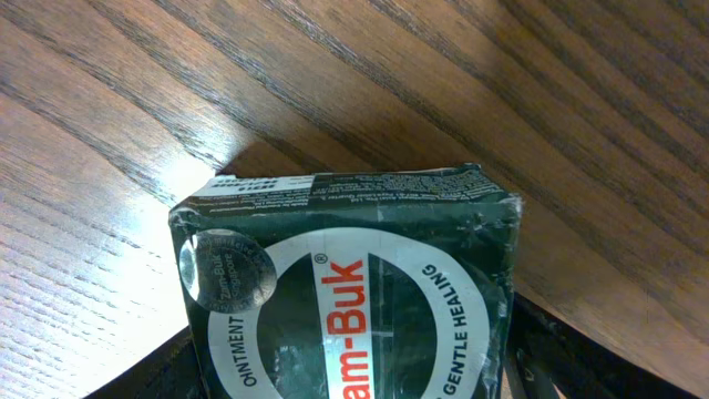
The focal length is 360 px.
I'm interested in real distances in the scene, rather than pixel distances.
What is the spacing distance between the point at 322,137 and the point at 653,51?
0.07 m

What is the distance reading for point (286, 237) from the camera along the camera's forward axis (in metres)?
0.06

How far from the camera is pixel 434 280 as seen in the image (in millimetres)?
64

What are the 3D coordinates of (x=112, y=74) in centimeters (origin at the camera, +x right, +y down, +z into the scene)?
(-5.1, -2.6, 7.6)

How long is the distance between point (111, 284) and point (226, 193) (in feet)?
0.16

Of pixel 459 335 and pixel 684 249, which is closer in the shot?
pixel 459 335

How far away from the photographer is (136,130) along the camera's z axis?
0.264 ft

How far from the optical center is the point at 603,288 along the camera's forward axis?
0.10 m

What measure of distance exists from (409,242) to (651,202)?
0.225 ft

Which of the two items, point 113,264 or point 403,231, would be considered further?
point 113,264

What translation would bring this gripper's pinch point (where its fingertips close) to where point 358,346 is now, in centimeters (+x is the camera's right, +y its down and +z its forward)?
(0.2, -0.7, -2.6)

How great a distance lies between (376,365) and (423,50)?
2.54 inches

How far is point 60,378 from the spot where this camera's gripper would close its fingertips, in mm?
87

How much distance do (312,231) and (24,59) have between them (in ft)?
0.24

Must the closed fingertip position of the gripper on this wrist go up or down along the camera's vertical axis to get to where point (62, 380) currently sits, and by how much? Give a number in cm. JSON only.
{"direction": "down", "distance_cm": 1.8}

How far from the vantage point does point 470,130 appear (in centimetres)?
8.1

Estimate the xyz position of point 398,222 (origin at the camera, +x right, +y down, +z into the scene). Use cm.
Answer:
(0.8, 0.4, 6.1)

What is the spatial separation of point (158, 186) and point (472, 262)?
0.07 meters

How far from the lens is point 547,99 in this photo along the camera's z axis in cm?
7.9

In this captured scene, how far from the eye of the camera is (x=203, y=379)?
7.2 cm

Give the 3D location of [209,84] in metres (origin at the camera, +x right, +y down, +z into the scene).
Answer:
(-0.030, -0.024, 0.077)

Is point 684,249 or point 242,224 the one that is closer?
point 242,224

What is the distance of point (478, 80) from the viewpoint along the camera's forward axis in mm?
77

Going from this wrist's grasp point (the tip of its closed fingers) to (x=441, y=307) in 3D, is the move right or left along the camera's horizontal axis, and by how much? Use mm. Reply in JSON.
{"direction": "right", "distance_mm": 17}

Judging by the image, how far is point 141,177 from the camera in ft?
0.28
